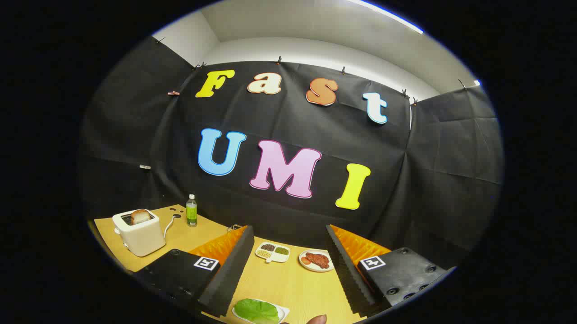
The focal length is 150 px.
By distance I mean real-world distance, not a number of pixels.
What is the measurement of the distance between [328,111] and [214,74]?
1013 mm

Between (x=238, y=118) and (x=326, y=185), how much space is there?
27.59 inches

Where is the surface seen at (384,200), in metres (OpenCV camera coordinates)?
(0.580, 0.237, 0.788)

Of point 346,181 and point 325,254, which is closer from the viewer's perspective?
point 325,254

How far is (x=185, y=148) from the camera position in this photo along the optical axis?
2.753 ft

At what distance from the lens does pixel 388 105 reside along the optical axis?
0.790 metres

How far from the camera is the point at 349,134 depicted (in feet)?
2.643

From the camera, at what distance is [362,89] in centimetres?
80.1

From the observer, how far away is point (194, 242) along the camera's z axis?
1.620 ft

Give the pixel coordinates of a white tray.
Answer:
(281, 311)

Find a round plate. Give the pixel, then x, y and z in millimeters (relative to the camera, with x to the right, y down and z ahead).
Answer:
[316,261], at (108, 483, 533)

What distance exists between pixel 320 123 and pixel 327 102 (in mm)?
181

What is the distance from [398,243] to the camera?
66.2 cm

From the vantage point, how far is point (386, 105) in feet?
2.591

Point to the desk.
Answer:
(288, 283)

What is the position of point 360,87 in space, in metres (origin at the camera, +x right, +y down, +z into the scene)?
(0.472, -0.637, 0.802)

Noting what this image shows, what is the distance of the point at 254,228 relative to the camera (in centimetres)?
80.1

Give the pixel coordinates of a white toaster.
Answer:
(139, 232)

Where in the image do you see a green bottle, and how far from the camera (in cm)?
(191, 210), 62.1 cm

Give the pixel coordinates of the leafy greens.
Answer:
[257,310]

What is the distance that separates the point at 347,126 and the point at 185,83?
1448 mm

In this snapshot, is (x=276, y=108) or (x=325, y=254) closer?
(x=325, y=254)

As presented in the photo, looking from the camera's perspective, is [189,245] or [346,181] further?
[346,181]
